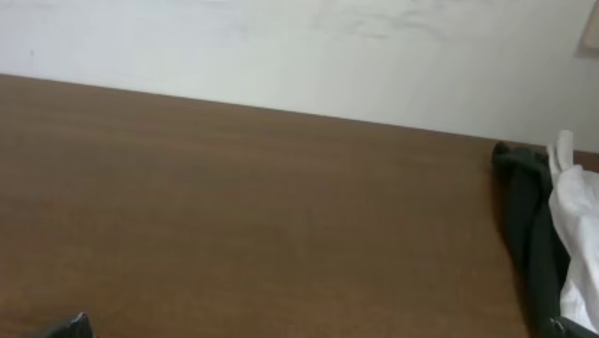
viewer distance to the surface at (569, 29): 56.2 cm
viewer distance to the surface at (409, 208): 45.7 cm
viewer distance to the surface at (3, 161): 44.8 cm
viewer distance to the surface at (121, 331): 29.6 cm
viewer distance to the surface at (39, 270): 33.3 cm
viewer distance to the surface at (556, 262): 38.9 cm
